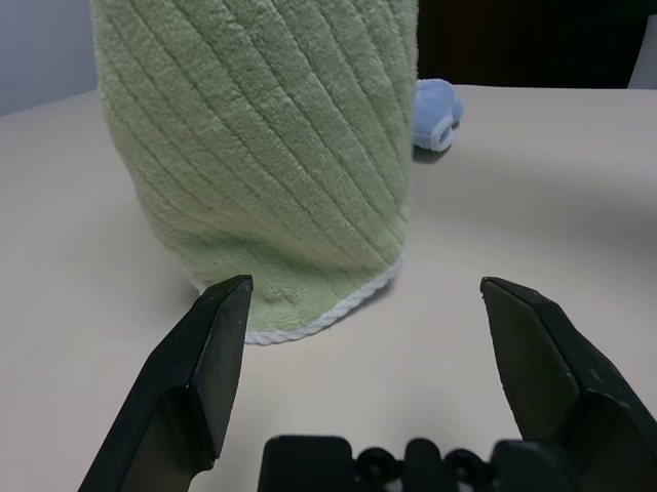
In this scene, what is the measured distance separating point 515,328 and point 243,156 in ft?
0.40

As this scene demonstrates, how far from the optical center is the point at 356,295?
245 mm

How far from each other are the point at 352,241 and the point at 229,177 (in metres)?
0.07

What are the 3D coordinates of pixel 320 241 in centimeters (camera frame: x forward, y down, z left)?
(21.1, -0.5, 0.4)

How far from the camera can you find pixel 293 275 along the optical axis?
9.01 inches

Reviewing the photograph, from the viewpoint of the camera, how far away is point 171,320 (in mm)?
266

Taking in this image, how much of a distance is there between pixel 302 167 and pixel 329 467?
0.456ft

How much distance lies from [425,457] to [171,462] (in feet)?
0.15

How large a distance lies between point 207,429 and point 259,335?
154mm

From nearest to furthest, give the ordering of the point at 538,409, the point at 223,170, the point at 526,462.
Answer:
the point at 526,462 < the point at 538,409 < the point at 223,170

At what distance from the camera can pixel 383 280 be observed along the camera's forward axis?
0.815ft

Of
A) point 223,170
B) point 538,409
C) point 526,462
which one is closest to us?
point 526,462

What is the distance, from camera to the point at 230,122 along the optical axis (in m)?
0.16

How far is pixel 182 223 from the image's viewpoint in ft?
0.65

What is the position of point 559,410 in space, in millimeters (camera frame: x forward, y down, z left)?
(76, 30, -44)

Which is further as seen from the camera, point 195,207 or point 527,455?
point 195,207

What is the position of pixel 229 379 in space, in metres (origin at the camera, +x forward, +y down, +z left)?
(0.098, 0.032, 0.024)

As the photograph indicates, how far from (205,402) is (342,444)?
32mm

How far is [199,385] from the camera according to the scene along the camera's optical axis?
0.08m

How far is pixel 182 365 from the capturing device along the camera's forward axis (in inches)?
3.08

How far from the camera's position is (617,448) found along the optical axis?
2.65 inches

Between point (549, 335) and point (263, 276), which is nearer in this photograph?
point (549, 335)

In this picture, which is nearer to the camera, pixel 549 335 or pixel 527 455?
pixel 527 455
